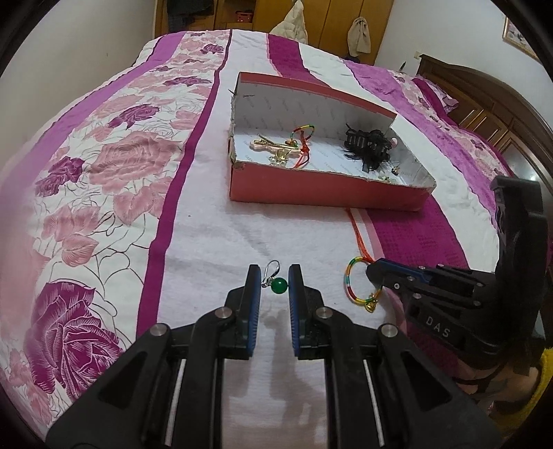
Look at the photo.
Can you measure the surface at (240, 140) to the surface at (187, 236)? No need to be exact. Use a full sentence. Answer: The surface at (240, 140) and the surface at (187, 236) are 6 inches apart.
Can you measure the surface at (150, 263) to the surface at (220, 97)? No need to be exact. Use a full sentence. Answer: The surface at (150, 263) and the surface at (220, 97) are 14 inches apart.
Can you measure the surface at (141, 184) to the surface at (131, 129)? No need to be exact. Use a full sentence. Answer: The surface at (141, 184) and the surface at (131, 129) are 5 inches apart.
How far is the surface at (141, 184) from me, looking through this camera? No need to be exact. Use a full sentence. Answer: The surface at (141, 184) has a depth from the camera of 8 inches.
Does the surface at (131, 129) lie beyond 5.6 inches of the camera? (yes/no) Answer: Yes.
From where this photo was taken, how far away is the surface at (220, 97)? No need to be exact. Use a full sentence. Answer: The picture puts the surface at (220, 97) at a depth of 14 inches.
